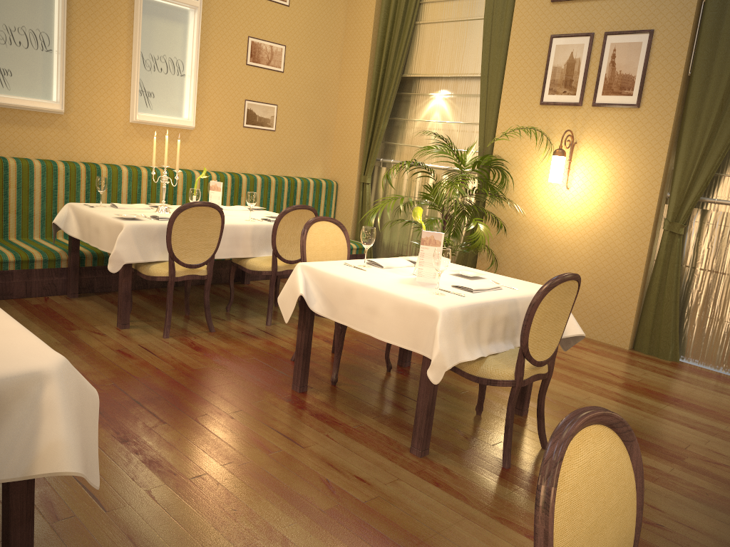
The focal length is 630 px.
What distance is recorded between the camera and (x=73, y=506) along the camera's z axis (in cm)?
233

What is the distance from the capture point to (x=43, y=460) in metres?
1.54

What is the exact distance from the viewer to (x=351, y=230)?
772 centimetres

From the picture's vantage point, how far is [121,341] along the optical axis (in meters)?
4.16

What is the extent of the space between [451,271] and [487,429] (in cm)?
94

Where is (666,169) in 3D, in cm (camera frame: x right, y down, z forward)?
(247, -85, 516)

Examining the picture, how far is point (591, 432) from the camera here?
4.02ft

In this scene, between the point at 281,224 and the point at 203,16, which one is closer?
the point at 281,224

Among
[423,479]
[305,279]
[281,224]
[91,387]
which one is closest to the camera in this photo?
[91,387]

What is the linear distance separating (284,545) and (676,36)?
4819 mm

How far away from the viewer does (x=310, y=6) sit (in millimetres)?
7178

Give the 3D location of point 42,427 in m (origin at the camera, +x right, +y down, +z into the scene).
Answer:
(-0.81, 0.39, 1.58)

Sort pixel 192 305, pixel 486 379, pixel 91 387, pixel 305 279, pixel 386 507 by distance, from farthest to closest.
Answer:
pixel 192 305 > pixel 305 279 > pixel 486 379 > pixel 386 507 > pixel 91 387

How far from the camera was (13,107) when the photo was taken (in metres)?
5.28

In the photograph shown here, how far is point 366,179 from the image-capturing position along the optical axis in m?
7.52

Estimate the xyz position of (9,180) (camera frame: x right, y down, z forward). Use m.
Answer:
(-2.93, -0.77, 5.22)

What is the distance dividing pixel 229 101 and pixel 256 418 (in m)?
4.40

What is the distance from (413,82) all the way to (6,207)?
435 centimetres

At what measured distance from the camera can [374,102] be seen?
734cm

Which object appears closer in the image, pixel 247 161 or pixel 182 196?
pixel 182 196

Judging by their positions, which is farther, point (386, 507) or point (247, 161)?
point (247, 161)

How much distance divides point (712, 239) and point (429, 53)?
11.4ft

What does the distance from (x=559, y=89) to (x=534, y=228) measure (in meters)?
1.28
